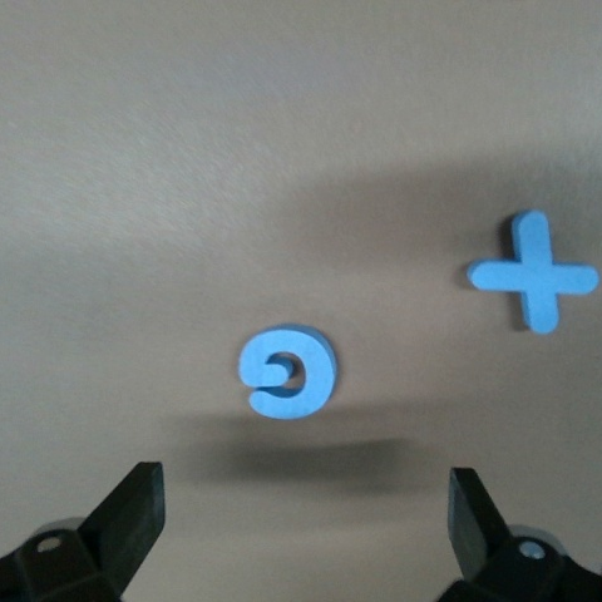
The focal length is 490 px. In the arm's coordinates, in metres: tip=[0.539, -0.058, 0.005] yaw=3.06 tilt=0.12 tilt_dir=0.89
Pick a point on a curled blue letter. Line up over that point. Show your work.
Curled blue letter: at (265, 366)
Going straight down, the gripper lands at: (311, 471)
Offset right in the image: about -0.013 m
Offset up in the image: about 0.042 m
Image right, in the arm's axes = (cos(yaw), sin(yaw)) = (cos(3.06), sin(3.06)) = (-0.997, 0.082)
Image up, in the arm's axes = (-sin(yaw), cos(yaw)) = (-0.082, -0.997)
Move = offset right * image right + offset up * image up = -0.013 * (-0.997, 0.082) + 0.042 * (-0.082, -0.997) = (0.010, -0.043) m
Goal = tip + move = (0.539, -0.058) + (0.010, -0.043) = (0.549, -0.101) m
Distance to move = sqrt(0.010^2 + (-0.043)^2) = 0.044 m
Lined up before moving (within 0.02 m)? 0.044 >= 0.02, so no
